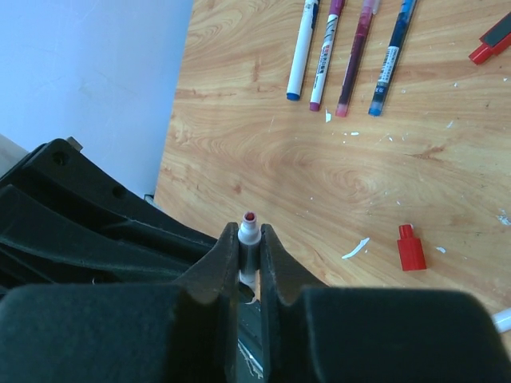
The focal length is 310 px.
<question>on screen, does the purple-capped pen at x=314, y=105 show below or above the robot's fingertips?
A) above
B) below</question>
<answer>A</answer>
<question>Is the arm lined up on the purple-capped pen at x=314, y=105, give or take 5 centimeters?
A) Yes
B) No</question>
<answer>B</answer>
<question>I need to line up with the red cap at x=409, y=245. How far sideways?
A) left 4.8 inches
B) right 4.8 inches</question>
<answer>B</answer>
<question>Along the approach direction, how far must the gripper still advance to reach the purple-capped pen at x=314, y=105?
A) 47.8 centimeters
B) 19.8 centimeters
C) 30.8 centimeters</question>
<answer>B</answer>
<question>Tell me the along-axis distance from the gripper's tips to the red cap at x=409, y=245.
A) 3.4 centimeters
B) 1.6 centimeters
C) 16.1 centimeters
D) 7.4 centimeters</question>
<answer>A</answer>
